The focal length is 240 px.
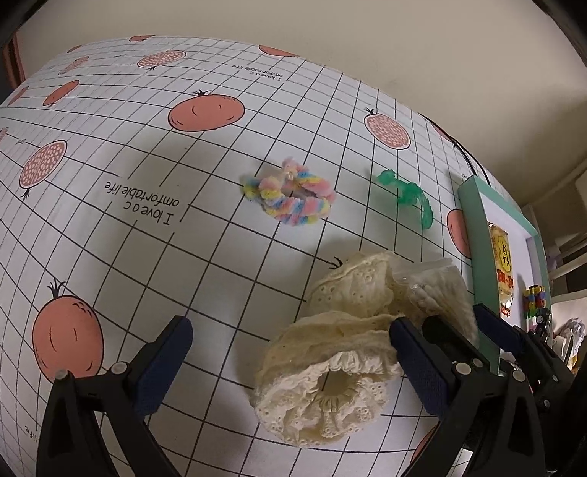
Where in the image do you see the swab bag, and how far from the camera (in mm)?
(439, 295), 120 mm

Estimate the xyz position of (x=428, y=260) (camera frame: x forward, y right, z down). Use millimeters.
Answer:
(175, 115, 17)

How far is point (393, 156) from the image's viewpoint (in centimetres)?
22.1

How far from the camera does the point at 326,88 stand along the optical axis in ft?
0.82

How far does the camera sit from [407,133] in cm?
25.6

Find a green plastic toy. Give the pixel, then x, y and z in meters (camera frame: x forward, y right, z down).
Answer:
(409, 195), at (0.181, 0.099, -0.038)

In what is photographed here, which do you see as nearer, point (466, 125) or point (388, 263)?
point (388, 263)

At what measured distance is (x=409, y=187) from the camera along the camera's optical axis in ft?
0.59

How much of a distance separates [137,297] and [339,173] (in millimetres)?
171

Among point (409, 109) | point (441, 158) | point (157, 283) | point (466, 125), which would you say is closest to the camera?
point (157, 283)

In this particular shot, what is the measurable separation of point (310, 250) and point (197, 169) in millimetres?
99

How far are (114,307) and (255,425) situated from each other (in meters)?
0.10

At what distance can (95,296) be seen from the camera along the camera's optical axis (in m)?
0.10

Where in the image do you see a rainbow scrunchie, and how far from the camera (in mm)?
(290, 198), 125 mm

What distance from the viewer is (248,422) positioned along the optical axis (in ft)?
0.32

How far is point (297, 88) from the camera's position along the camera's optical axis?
23.3cm

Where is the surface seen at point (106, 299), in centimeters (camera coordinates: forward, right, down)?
(10.3, -11.0, 3.4)

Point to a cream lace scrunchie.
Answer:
(328, 379)

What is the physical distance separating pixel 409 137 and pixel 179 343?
312 mm

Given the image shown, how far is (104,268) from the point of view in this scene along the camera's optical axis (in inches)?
4.31

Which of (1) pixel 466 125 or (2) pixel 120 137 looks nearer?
(2) pixel 120 137
